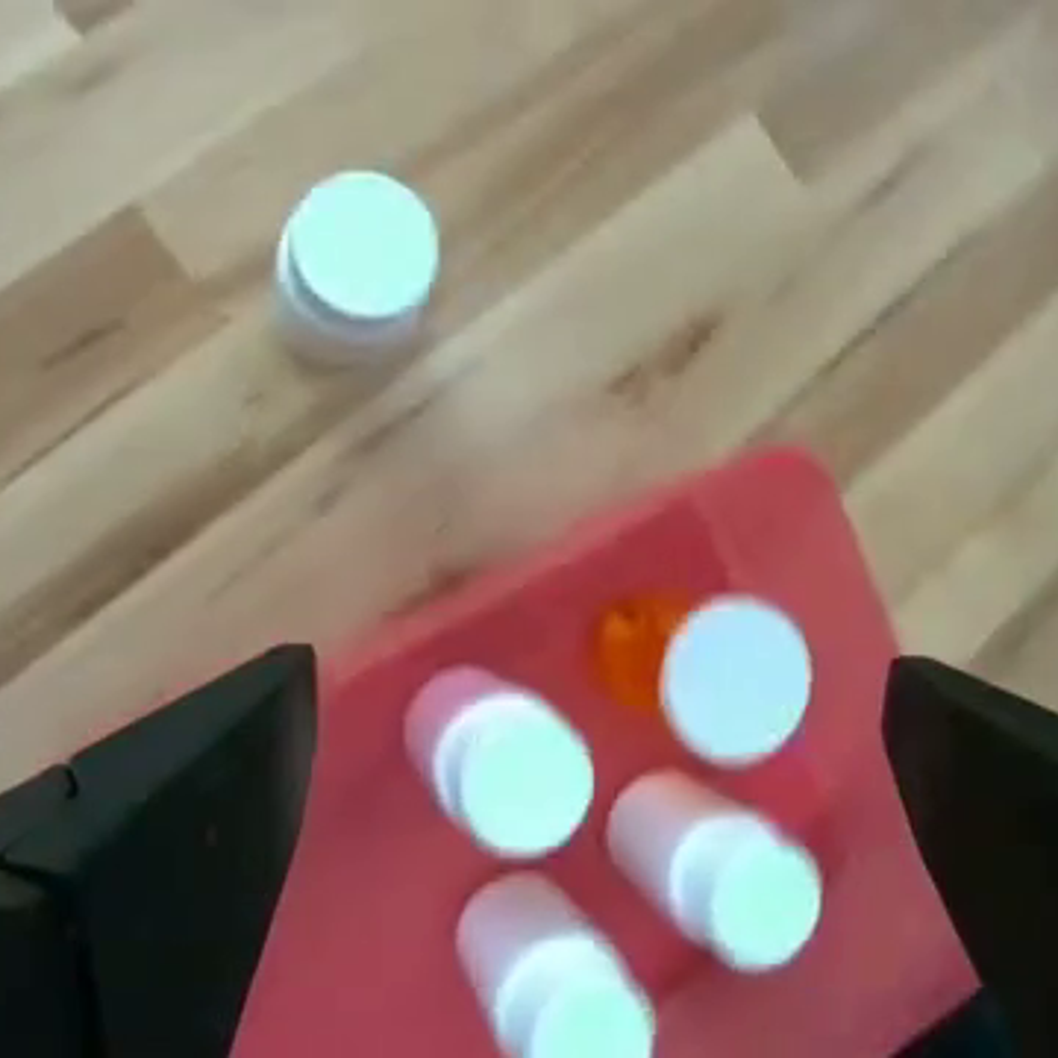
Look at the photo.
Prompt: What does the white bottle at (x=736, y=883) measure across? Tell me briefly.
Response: Something like 39 millimeters.

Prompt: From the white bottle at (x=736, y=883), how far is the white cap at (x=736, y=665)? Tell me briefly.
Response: My estimate is 61 millimeters.

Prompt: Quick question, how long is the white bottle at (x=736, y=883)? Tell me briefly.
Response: around 75 millimeters

